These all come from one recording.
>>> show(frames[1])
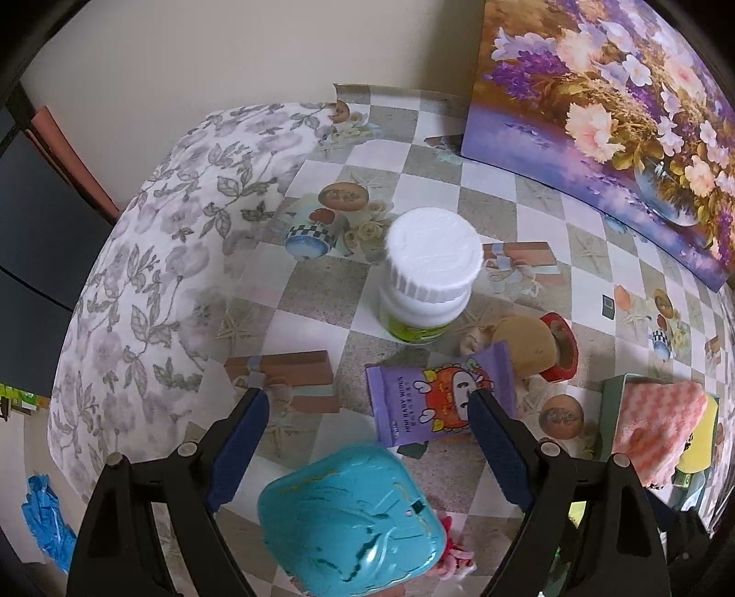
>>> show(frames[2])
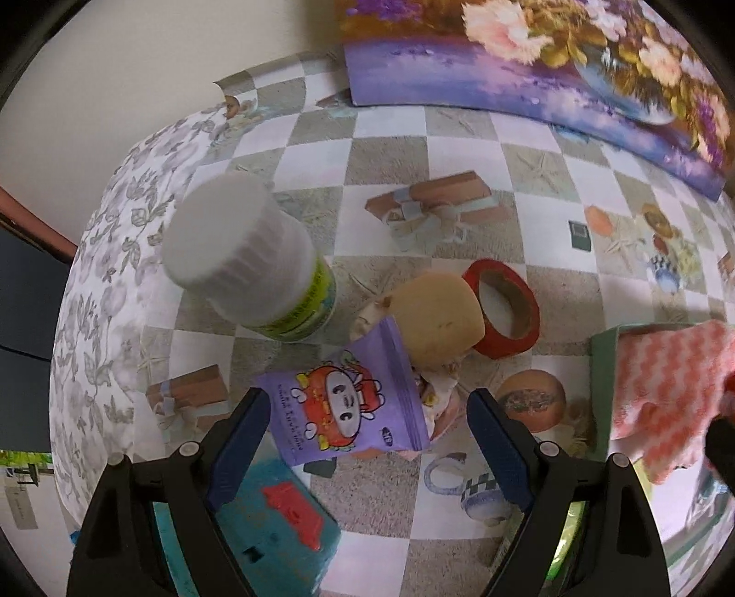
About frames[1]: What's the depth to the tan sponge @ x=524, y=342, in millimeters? 177
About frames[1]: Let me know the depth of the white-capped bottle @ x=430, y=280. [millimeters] 129
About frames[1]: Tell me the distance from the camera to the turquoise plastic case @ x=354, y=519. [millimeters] 105
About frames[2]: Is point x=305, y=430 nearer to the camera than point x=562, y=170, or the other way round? point x=305, y=430
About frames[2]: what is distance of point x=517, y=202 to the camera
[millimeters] 182
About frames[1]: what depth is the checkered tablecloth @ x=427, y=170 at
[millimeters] 287
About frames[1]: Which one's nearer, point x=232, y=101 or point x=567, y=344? point x=567, y=344
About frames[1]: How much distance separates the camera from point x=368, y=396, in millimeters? 212
